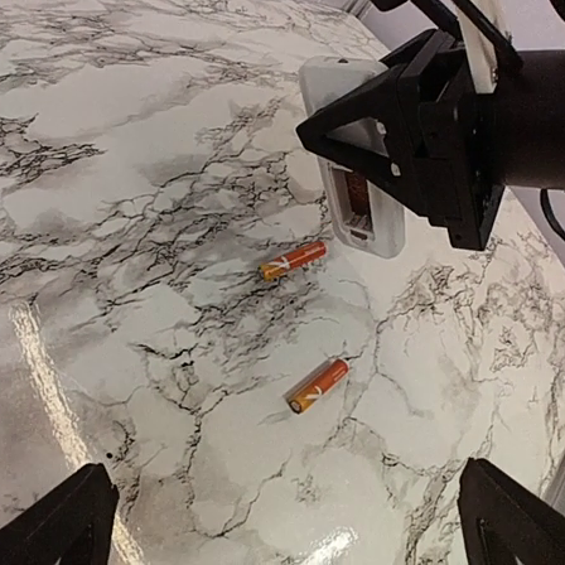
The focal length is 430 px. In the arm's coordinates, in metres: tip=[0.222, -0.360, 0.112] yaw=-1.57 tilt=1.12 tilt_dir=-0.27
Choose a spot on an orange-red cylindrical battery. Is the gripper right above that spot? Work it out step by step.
Orange-red cylindrical battery: pixel (314, 250)
Spot straight below the gripper: (175, 511)
Offset right in the image ~ 0.073 m
Offset up in the image ~ 0.166 m
Image right, in the arm's axes = (cos(yaw), sin(yaw)) = (cos(-1.57), sin(-1.57)) = (0.001, -1.000)
Image up, in the arm's axes = (-sin(yaw), cos(yaw)) = (1.000, 0.001)
Move = offset right * image right + offset up * image up = 0.073 * (0.001, -1.000) + 0.166 * (1.000, 0.001) = (0.166, -0.073) m
Goal = tip + move = (0.222, -0.360) + (0.166, -0.073) = (0.388, -0.433) m
Length of the move = sqrt(0.166**2 + (-0.073)**2) = 0.181 m
Lined up (within 0.02 m)? 0.181 >= 0.02, so no
